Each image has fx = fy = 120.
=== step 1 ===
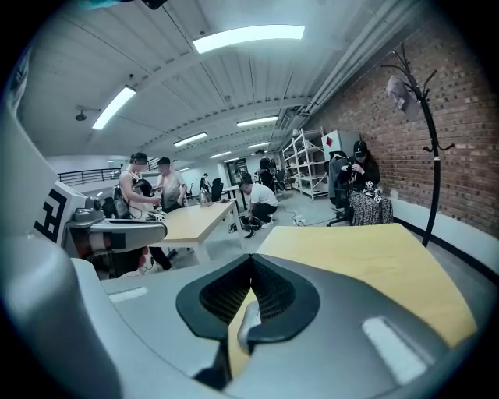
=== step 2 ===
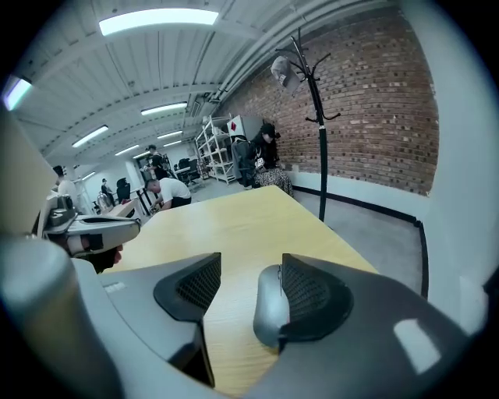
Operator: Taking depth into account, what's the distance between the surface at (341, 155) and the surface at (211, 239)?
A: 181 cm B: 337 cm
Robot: A: 181 cm
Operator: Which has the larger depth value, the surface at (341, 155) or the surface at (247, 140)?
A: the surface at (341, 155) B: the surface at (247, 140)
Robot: B: the surface at (247, 140)
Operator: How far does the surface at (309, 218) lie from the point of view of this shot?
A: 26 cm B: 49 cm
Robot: A: 26 cm
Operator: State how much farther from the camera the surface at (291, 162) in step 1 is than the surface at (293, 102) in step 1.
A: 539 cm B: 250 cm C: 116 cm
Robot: B: 250 cm
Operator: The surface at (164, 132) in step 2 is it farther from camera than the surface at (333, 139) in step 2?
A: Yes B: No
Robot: A: Yes
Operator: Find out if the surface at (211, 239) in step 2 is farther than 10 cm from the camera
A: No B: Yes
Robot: B: Yes
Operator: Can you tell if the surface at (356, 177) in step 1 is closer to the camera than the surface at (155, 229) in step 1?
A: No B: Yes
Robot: A: No
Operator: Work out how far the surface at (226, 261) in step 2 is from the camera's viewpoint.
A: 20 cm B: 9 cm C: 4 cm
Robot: A: 20 cm
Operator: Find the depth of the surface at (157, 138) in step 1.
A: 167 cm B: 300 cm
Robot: B: 300 cm
